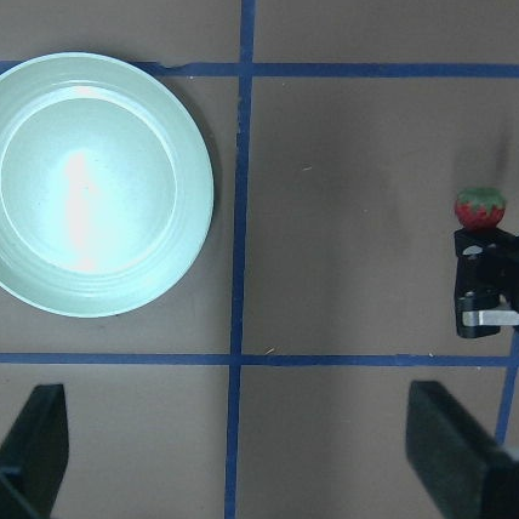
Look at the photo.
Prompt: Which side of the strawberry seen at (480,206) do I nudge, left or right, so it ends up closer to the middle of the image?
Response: Right

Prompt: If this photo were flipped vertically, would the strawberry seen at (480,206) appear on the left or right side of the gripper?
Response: Right

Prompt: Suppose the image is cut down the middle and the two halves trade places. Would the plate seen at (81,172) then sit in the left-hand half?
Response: No

